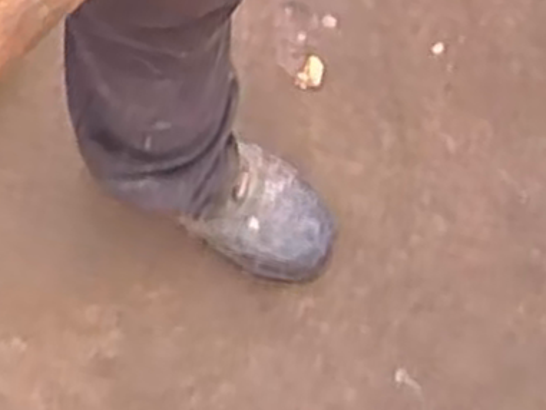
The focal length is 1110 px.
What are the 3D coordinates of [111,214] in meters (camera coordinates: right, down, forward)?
(-0.182, 0.010, 1.244)

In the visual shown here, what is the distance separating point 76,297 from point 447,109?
1.547 ft

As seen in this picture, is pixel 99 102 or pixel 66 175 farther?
pixel 66 175

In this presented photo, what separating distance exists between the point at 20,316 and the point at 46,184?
0.151 meters

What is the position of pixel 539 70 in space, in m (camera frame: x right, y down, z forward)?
(0.302, -0.152, 1.265)

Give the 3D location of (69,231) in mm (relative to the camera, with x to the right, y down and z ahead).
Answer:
(-229, 30, 1243)

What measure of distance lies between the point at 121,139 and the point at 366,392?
395 mm

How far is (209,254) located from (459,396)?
0.316 meters

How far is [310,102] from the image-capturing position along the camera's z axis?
1279 millimetres

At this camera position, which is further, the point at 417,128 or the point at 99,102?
the point at 417,128

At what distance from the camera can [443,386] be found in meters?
1.227

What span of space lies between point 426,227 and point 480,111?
148mm

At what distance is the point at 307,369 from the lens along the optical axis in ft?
4.015

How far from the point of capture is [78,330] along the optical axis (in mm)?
1219

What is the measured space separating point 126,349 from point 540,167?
1.658 ft

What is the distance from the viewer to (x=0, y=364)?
121.7 cm

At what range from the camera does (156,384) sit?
1209 mm

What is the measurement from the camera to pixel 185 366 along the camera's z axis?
1.214m

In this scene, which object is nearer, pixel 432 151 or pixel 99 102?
pixel 99 102

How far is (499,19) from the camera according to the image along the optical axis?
4.224 feet

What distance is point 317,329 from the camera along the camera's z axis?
1234mm
